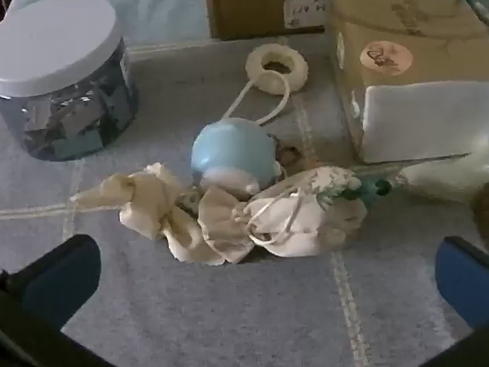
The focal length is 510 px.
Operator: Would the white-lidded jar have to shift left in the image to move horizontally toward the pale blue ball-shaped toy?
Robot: No.
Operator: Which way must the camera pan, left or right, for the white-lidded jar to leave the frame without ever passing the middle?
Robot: Right.
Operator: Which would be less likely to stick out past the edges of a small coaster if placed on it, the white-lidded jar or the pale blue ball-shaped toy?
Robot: The pale blue ball-shaped toy.
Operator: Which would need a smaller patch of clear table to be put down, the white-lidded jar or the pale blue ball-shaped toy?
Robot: The pale blue ball-shaped toy.
